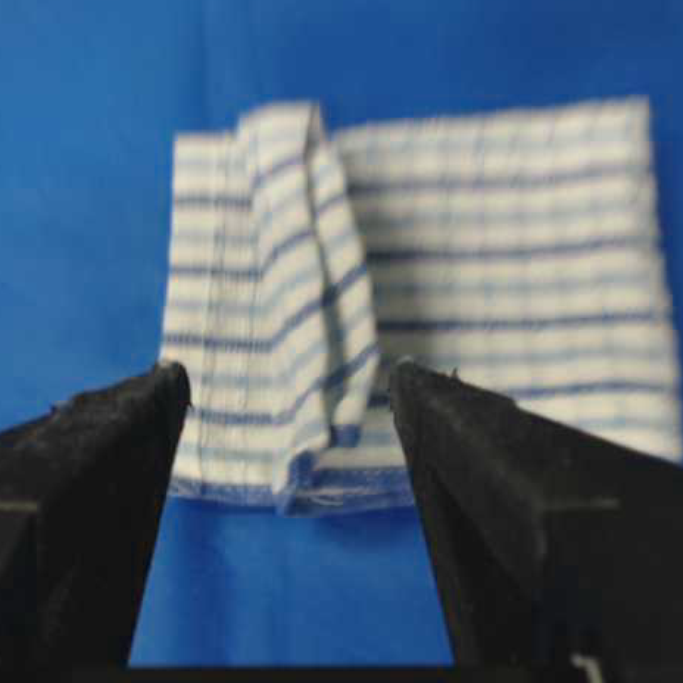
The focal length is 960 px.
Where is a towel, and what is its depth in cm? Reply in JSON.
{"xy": [480, 245], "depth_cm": 35.4}
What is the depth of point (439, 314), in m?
0.348
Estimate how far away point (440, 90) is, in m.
0.381
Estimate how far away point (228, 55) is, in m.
0.393
